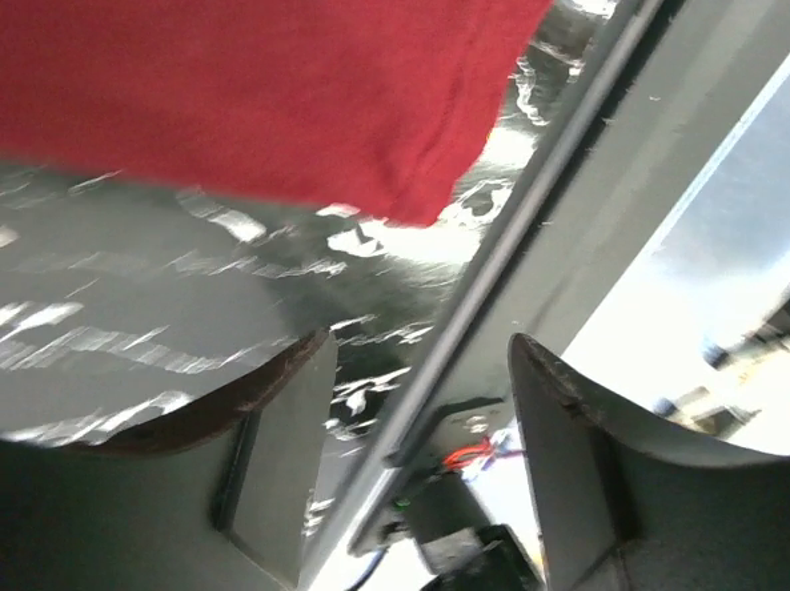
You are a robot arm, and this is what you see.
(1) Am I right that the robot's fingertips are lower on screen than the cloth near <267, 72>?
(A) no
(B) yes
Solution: (B) yes
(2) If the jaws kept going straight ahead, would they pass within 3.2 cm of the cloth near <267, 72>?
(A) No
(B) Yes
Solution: (A) No
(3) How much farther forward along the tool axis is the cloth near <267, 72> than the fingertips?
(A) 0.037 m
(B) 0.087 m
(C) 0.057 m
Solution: (C) 0.057 m
